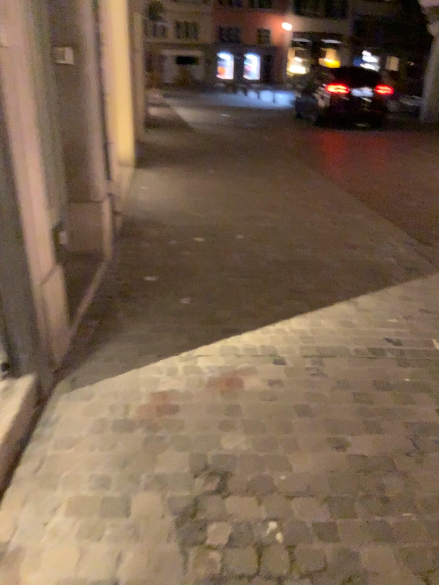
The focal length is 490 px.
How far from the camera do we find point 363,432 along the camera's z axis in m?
2.03

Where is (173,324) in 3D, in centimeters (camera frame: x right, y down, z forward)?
(-26, 22, 282)

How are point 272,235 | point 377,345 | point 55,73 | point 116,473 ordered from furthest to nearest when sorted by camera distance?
point 272,235 > point 55,73 > point 377,345 > point 116,473

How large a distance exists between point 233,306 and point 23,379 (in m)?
1.42

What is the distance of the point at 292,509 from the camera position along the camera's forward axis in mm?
1637

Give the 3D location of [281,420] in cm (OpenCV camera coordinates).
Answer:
(26, 57, 207)

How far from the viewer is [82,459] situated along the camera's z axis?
181 cm

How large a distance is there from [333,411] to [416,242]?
2.82 m

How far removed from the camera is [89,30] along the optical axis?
3113 millimetres

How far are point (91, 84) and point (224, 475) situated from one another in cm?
263

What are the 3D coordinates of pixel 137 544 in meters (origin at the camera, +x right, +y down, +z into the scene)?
(-0.25, 0.79, 1.49)

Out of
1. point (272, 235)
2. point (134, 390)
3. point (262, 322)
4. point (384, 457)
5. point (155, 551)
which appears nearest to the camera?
point (155, 551)

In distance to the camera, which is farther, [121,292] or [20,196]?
[121,292]

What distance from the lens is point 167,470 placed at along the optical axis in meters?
1.78

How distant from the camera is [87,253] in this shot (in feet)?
11.8

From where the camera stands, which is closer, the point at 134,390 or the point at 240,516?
the point at 240,516

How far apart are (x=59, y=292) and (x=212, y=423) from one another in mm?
1023

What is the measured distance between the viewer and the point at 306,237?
447 centimetres

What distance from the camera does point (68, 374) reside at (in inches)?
91.0

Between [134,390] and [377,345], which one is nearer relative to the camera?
[134,390]

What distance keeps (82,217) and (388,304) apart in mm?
2203

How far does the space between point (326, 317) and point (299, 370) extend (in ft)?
2.14

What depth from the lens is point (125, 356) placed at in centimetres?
249
